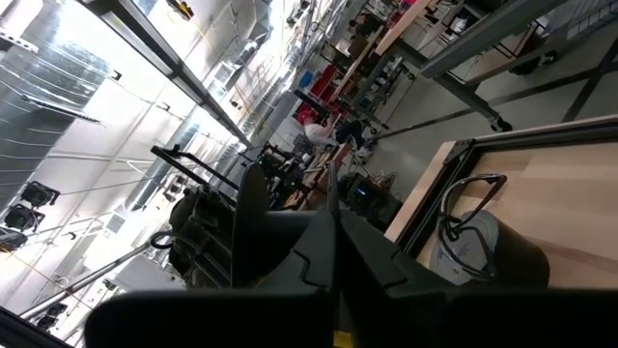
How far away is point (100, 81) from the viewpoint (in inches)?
99.52

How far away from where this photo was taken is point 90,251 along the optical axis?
4.31m

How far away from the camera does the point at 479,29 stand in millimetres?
1382

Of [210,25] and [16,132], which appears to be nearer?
[16,132]

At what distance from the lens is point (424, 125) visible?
3.41m

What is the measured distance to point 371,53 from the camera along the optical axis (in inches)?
179.87

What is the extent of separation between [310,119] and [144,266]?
331.4cm

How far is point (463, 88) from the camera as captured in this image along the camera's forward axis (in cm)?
186.0

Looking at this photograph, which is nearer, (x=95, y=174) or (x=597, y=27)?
(x=597, y=27)

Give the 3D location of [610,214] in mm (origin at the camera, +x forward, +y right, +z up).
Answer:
(320, 313, -44)

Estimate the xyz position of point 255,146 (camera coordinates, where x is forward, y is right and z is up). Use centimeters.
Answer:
(493.1, -82.0, 39.7)

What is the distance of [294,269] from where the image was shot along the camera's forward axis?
0.211ft

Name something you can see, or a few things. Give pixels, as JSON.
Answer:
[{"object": "black ring", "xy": [259, 222]}]

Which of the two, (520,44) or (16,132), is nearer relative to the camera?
(520,44)

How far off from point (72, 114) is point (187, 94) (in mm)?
1153

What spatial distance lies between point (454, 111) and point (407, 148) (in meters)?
0.64

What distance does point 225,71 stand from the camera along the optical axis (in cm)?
473.3

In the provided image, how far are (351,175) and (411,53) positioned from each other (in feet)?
3.63
